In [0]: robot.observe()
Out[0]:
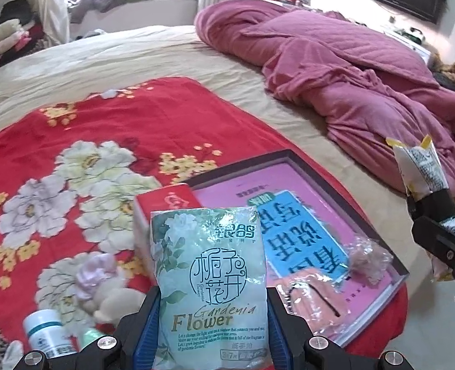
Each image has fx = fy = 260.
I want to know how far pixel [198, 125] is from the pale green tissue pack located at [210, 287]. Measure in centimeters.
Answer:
Pixel [198, 125] and the pale green tissue pack located at [210, 287] sit about 48.4 centimetres from each other.
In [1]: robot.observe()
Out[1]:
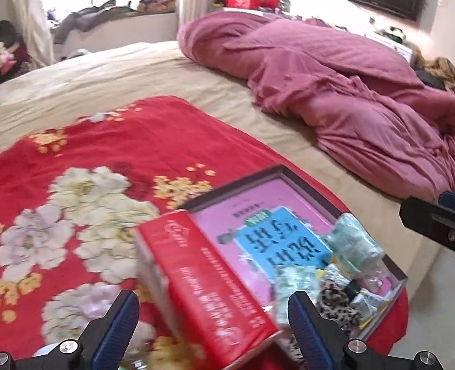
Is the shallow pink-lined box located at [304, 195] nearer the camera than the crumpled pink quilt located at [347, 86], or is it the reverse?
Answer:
Comparing the shallow pink-lined box located at [304, 195] and the crumpled pink quilt located at [347, 86], the smaller distance from the camera belongs to the shallow pink-lined box.
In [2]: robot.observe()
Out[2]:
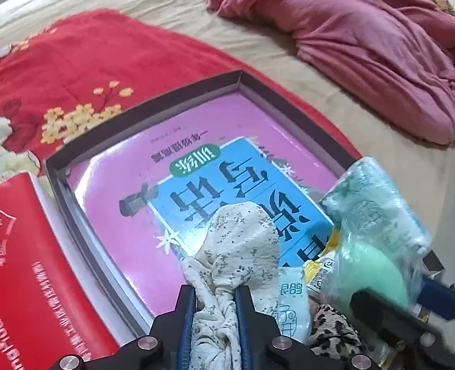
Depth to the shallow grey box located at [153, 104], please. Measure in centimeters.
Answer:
The estimated depth of the shallow grey box located at [153, 104] from the camera is 23.3 centimetres.
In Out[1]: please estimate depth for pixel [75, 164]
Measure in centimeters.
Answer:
Pixel [75, 164] sits 47.5 centimetres from the camera.
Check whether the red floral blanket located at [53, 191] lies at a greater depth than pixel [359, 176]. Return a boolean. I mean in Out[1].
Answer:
false
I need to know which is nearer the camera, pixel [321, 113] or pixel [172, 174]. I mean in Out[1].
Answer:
Of pixel [321, 113] and pixel [172, 174], the shallower in depth is pixel [172, 174].
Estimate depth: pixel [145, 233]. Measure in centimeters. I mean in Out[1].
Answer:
The z-distance from the camera to pixel [145, 233] is 26.3 centimetres.
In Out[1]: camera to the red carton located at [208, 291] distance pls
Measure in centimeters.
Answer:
Looking through the camera, the red carton located at [208, 291] is about 22.3 centimetres away.
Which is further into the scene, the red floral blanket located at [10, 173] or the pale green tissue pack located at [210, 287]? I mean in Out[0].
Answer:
Between the pale green tissue pack located at [210, 287] and the red floral blanket located at [10, 173], the one that lies farther from the camera is the red floral blanket.
